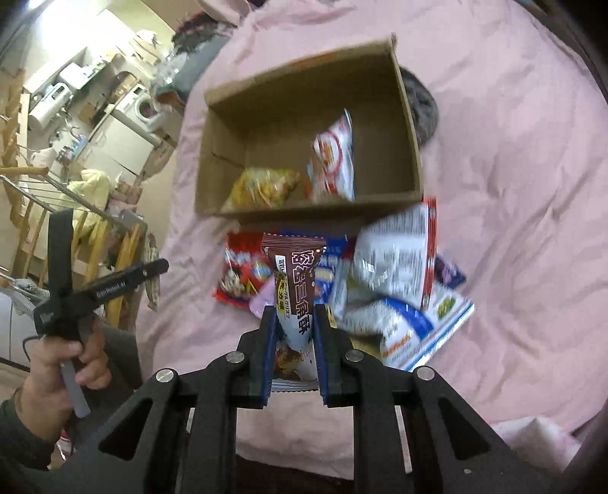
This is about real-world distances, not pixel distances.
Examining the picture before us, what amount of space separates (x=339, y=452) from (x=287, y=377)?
0.167 m

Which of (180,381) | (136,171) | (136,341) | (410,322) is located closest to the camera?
(180,381)

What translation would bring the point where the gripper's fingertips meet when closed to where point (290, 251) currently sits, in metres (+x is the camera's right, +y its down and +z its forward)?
(-0.003, -0.037, -0.025)

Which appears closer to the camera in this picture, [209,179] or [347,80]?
[347,80]

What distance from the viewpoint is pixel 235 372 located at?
0.071 m

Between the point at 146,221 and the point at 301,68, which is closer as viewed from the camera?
the point at 301,68

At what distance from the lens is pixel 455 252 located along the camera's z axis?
0.212 m

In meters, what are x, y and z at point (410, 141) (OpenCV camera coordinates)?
(0.114, -0.110, 0.191)

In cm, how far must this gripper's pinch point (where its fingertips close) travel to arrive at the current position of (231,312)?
20.6

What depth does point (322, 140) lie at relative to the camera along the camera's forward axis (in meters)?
0.246

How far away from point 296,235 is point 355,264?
115 millimetres

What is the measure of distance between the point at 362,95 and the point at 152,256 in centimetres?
35.3

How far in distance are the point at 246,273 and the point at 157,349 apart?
0.772 ft

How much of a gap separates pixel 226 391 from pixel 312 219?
26.5cm

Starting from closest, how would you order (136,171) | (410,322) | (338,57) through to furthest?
(410,322), (338,57), (136,171)

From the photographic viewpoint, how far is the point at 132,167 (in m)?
2.008

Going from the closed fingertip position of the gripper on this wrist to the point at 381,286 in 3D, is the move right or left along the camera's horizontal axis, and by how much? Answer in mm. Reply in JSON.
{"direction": "right", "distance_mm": 73}

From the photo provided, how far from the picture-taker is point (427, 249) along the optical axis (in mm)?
181

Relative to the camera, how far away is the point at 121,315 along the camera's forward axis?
1.241 meters

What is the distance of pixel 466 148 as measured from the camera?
0.234 metres

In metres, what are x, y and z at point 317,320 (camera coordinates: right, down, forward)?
(0.011, 0.031, 0.103)

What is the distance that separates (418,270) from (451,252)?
3.03 inches

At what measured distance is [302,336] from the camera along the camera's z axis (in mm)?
105

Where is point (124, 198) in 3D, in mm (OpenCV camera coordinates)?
(-1674, -532, 1810)

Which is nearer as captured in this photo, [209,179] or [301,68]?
[301,68]

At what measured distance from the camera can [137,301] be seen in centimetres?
129.0

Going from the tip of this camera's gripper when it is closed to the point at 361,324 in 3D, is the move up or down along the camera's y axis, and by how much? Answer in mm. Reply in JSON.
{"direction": "down", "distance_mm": 27}
